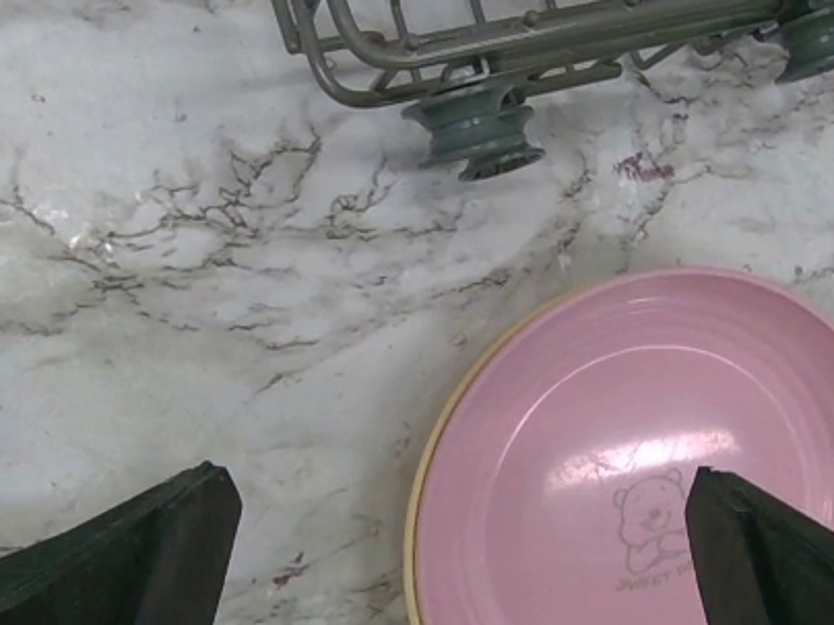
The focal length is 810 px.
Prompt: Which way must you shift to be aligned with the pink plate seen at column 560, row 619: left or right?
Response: right

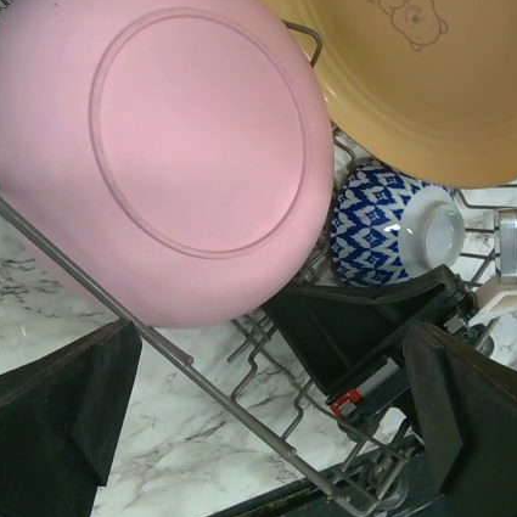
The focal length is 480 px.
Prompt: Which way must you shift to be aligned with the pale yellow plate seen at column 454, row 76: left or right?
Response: right

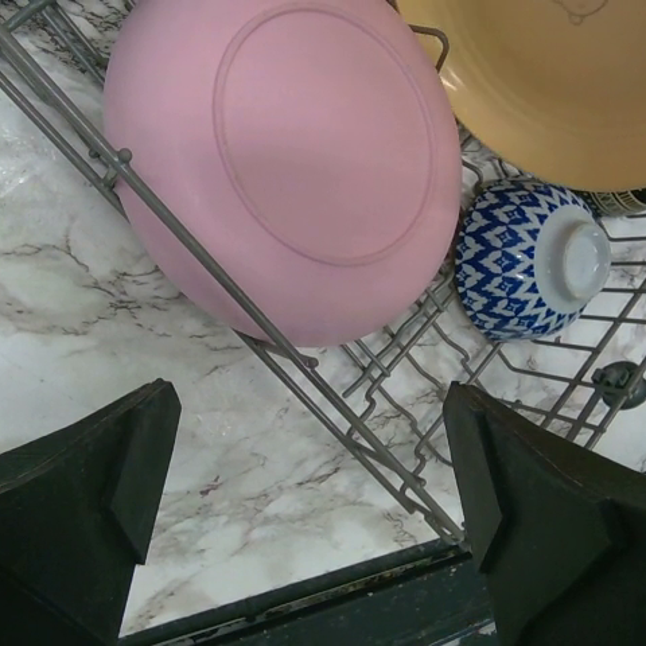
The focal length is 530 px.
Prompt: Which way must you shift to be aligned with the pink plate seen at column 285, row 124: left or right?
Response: left

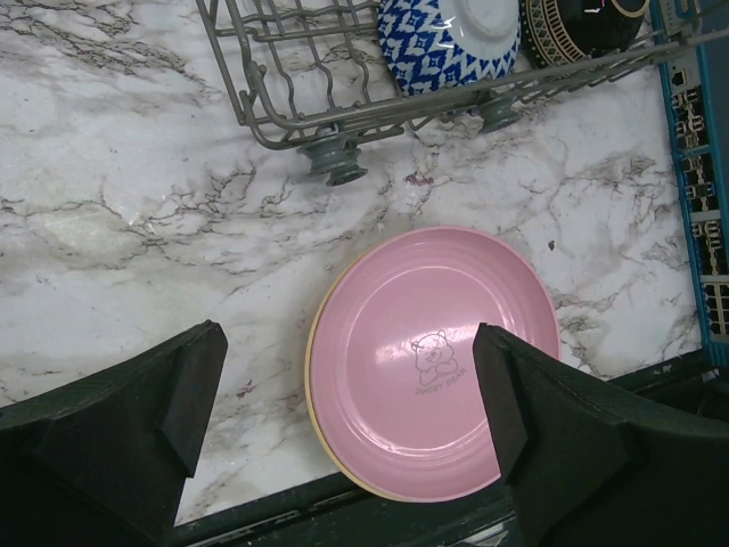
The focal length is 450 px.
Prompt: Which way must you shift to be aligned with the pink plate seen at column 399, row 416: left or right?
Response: right

